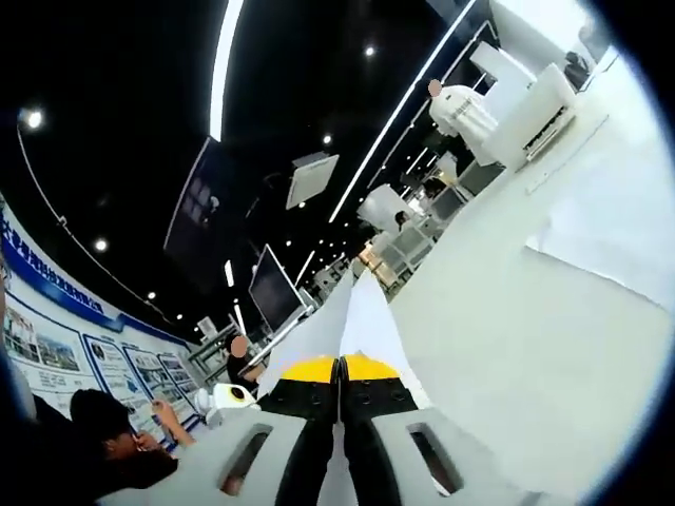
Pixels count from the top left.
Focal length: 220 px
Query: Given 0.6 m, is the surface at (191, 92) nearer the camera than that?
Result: No.
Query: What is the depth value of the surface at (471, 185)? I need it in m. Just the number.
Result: 1.81
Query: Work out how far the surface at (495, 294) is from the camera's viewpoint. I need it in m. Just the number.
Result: 0.20
